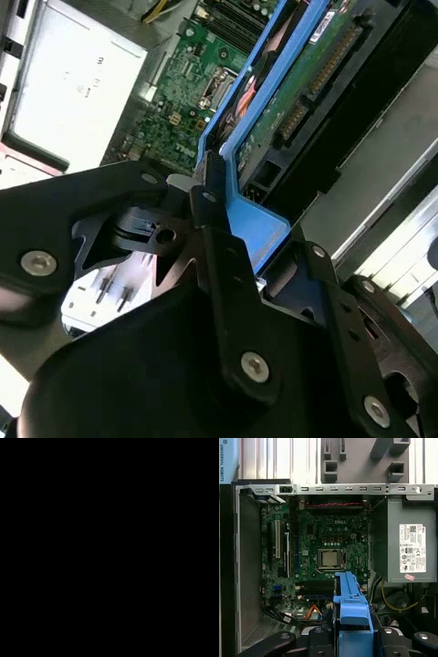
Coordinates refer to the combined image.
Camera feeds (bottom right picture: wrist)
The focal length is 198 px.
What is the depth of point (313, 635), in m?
0.106
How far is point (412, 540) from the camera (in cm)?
31.3
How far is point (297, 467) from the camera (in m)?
0.463
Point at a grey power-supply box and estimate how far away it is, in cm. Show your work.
Position in the image: (412, 542)
Edge pixels: (408, 500), (410, 581)
Size in the image = √((410 - 408)² + (581 - 500)²) = 81 px
Physical size ≈ 12.9 cm
Depth = focal length · physical size / size in the image = 198 · 12.9 / 81 = 31.5 cm
